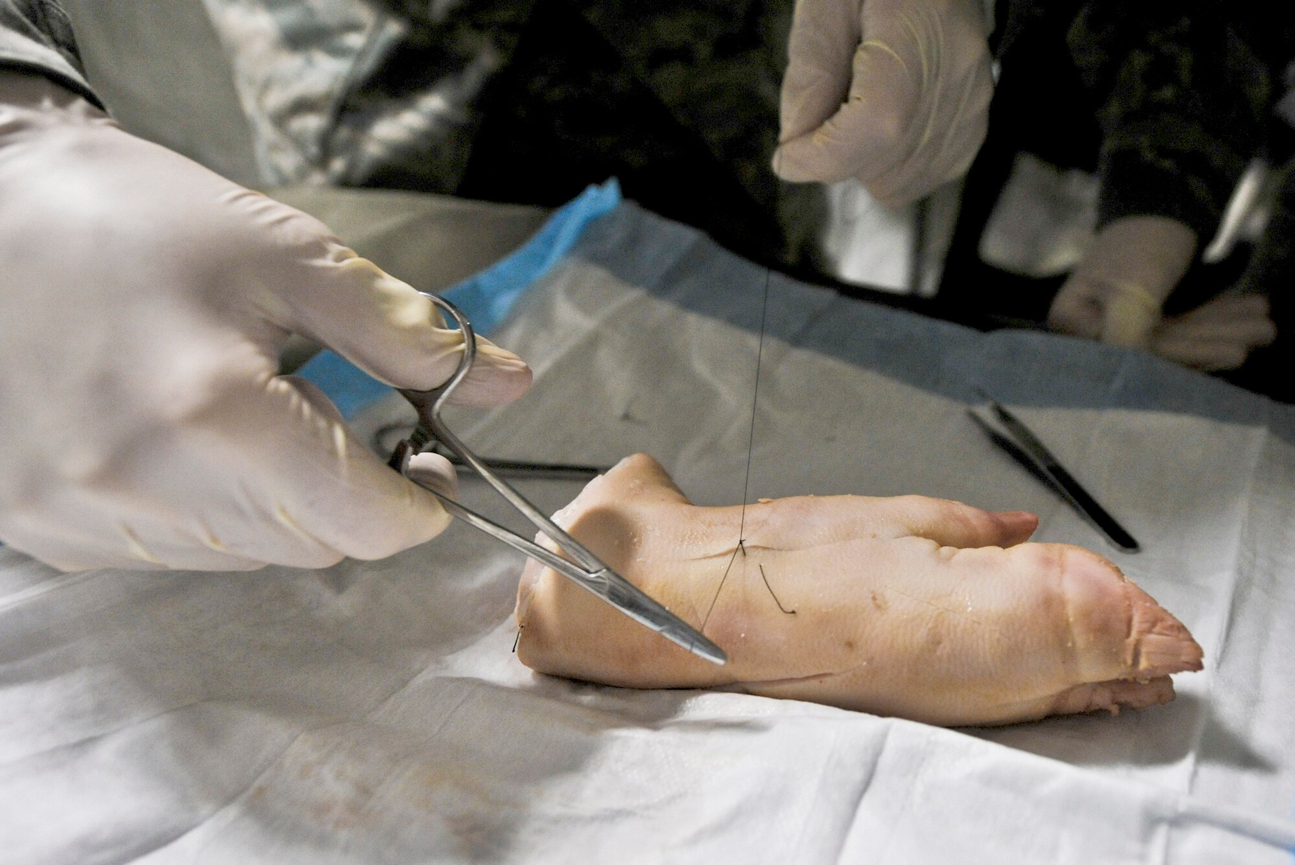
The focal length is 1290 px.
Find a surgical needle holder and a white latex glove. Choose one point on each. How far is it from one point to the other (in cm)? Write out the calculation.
Surgical needle holder: pixel (568, 545), depth ≈ 37.1 cm
White latex glove: pixel (1143, 291), depth ≈ 60.9 cm
Offset across the image ≈ 27.5 cm
Depth offset = 60.9 - 37.1 = 23.8 cm
Straight-line distance = sqrt(offset across the image^2 + depth offset^2) = sqrt(27.5^2 + 23.8^2) = 36.4 cm
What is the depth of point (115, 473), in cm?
35.6
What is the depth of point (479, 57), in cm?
69.7
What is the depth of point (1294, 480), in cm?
49.3
